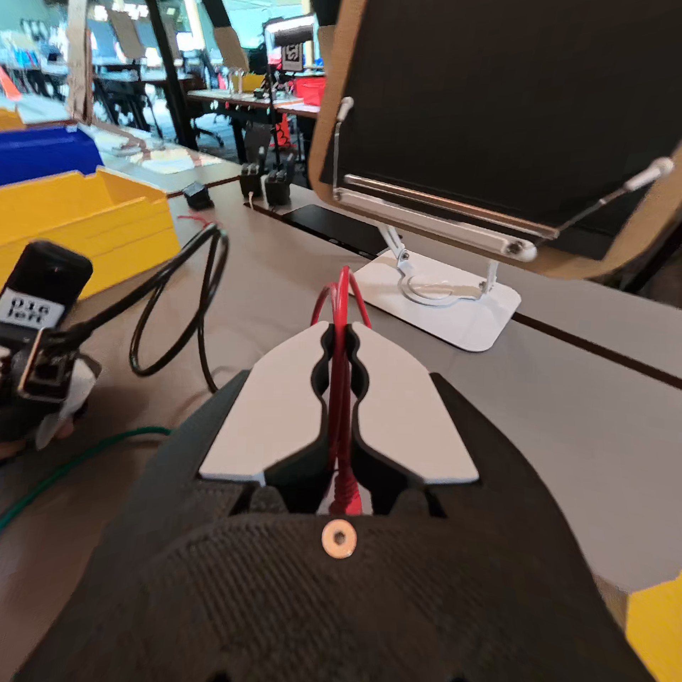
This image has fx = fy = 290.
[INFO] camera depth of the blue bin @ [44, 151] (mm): 623
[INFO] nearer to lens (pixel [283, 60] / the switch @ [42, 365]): switch @ [42, 365]
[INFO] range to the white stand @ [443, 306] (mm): 401
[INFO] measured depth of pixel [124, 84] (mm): 3063
